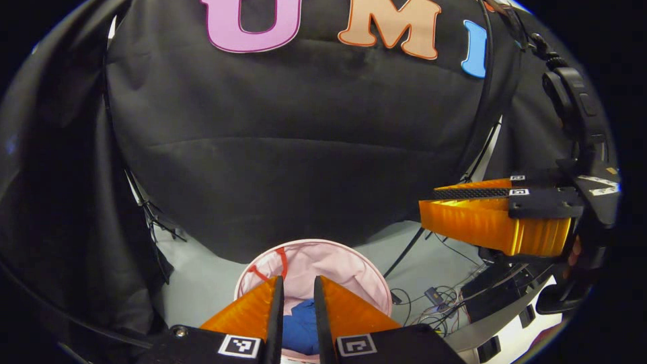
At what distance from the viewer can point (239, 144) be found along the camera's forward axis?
26.7 cm

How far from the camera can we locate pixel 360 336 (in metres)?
0.06

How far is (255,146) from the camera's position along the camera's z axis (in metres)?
0.28

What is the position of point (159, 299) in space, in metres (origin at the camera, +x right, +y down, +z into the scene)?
(-0.544, 0.456, 0.463)

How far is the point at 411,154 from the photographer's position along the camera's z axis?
347 mm

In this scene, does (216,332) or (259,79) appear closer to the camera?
(216,332)

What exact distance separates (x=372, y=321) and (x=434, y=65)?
1.047ft

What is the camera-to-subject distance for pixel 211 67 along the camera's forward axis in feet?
0.59

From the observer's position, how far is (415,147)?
13.21 inches

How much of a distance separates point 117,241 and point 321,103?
483mm

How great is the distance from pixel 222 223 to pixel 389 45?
1.465ft

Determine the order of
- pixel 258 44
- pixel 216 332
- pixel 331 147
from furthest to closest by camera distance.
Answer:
pixel 331 147 → pixel 258 44 → pixel 216 332

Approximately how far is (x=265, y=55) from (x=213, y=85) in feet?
0.23

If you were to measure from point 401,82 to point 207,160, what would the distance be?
292 mm

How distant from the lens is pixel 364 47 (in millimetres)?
195

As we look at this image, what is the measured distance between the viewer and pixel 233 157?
28.1cm

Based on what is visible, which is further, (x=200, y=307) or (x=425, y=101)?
(x=200, y=307)

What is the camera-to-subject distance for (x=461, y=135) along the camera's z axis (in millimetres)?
344

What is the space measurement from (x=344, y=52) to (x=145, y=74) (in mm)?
234

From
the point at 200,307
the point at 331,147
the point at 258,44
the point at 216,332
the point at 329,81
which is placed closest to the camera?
the point at 216,332

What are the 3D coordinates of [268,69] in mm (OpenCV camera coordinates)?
(-55, -139, 198)

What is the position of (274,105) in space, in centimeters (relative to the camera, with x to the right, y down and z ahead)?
(-5.6, -10.2, 23.4)
